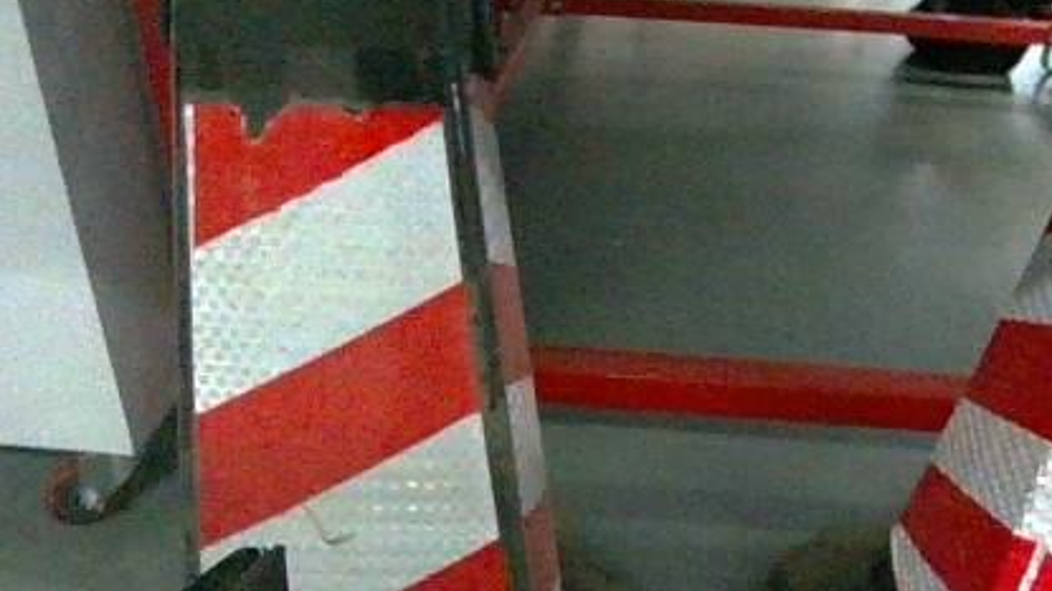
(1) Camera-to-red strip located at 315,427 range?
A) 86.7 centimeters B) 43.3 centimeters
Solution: B) 43.3 centimeters
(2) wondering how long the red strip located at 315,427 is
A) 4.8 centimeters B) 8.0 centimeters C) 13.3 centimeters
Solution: C) 13.3 centimeters
